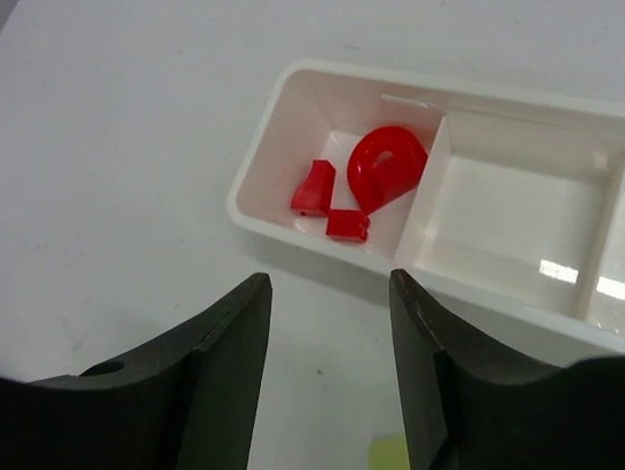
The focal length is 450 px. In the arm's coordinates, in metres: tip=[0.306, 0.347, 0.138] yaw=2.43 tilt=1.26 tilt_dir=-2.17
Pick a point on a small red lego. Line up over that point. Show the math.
Small red lego: pixel (311, 201)
Spot straight below the gripper: (403, 326)
Offset right in the image ≈ -0.045 m
Offset up in the image ≈ 0.072 m
Image right, in the arm's axes = (cos(yaw), sin(yaw)) = (cos(2.43), sin(2.43)) = (-0.757, 0.653)
Image up, in the arm's axes = (-sin(yaw), cos(yaw)) = (-0.653, -0.757)
Move = offset right × image right + offset up × image up = -0.045 × (-0.757, 0.653) + 0.072 × (-0.653, -0.757) = (-0.013, -0.084) m
New position = tip + move = (0.306, 0.347) + (-0.013, -0.084) = (0.293, 0.263) m
Length of the move = √((-0.013)² + (-0.084)²) = 0.085 m
Lined up before the move (within 0.02 m)? 0.085 ≥ 0.02, so no
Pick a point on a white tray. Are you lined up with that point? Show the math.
White tray: pixel (555, 213)
Spot straight below the gripper: (403, 326)
Offset right in the image ≈ 0.086 m
Offset up in the image ≈ 0.053 m
Image right, in the arm's axes = (cos(yaw), sin(yaw)) = (cos(2.43), sin(2.43)) = (-0.757, 0.653)
Image up, in the arm's axes = (-sin(yaw), cos(yaw)) = (-0.653, -0.757)
Move = offset right × image right + offset up × image up = 0.086 × (-0.757, 0.653) + 0.053 × (-0.653, -0.757) = (-0.100, 0.016) m
New position = tip + move = (0.306, 0.347) + (-0.100, 0.016) = (0.206, 0.363) m
Length of the move = √((-0.100)² + 0.016²) = 0.101 m
Lined up (within 0.02 m)? 0.101 ≥ 0.02, so no
